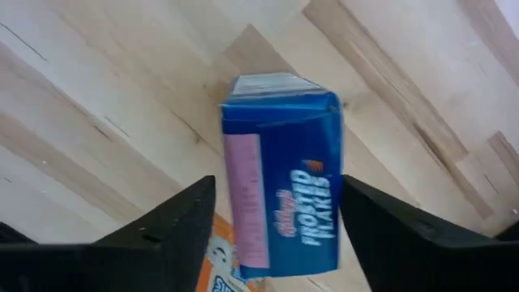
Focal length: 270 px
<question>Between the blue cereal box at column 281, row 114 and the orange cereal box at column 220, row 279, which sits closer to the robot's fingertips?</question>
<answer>the blue cereal box</answer>
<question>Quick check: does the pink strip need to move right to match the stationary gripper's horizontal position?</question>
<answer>yes</answer>
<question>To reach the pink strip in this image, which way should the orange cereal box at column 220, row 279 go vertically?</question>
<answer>up</answer>
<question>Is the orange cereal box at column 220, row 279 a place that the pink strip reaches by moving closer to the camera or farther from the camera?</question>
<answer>farther</answer>
